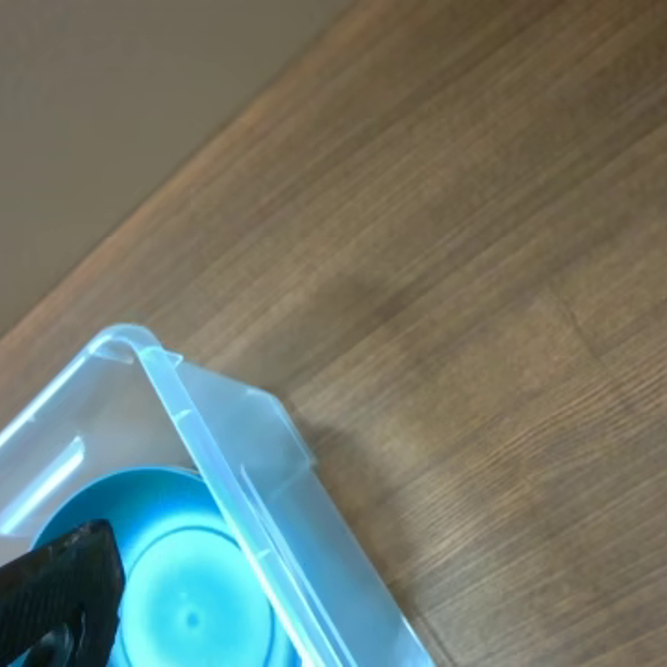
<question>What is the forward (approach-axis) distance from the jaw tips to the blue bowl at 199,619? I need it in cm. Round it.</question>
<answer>Roughly 20 cm ahead of the tips.</answer>
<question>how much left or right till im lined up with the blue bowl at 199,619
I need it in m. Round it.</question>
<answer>Something like 0.14 m to the left.</answer>
